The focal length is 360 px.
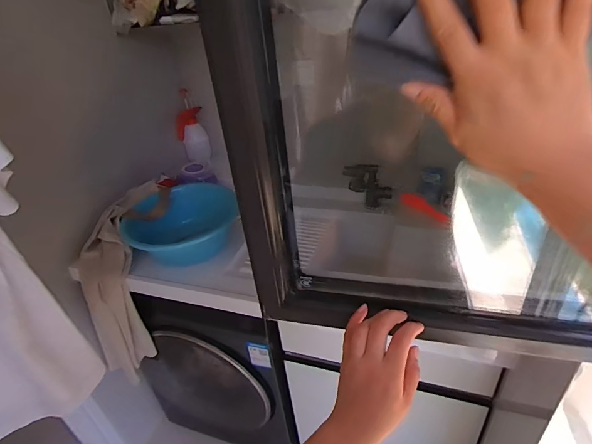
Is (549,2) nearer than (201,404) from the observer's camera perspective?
Yes

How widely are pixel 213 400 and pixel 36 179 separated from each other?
0.91 metres

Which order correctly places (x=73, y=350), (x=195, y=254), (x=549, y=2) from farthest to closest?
(x=195, y=254)
(x=73, y=350)
(x=549, y=2)

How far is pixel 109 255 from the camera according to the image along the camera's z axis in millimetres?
1030

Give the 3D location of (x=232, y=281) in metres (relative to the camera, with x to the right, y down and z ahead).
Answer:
(-0.181, 0.170, 1.025)

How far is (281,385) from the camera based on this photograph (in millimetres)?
1076

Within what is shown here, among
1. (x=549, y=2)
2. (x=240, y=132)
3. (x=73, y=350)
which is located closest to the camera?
(x=549, y=2)

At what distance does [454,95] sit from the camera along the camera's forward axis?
0.25m

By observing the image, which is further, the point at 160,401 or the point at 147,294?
the point at 160,401

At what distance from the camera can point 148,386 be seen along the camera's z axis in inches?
47.18

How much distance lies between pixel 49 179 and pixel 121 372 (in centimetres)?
62.0

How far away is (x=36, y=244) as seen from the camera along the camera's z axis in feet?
3.70

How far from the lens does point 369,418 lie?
0.36m

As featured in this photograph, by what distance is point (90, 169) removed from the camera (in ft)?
3.92

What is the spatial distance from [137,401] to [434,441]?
39.28 inches

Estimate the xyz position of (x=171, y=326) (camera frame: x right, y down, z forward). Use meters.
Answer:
(-0.374, 0.313, 1.083)

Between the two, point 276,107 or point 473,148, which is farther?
point 276,107

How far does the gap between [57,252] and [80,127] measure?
16.51 inches

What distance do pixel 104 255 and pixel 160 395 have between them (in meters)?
0.56

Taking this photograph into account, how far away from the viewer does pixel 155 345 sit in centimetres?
111.5

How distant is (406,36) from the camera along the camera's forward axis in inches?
9.86

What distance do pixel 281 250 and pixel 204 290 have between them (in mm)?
680

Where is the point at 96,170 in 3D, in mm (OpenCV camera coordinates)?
(-669, -174, 1212)
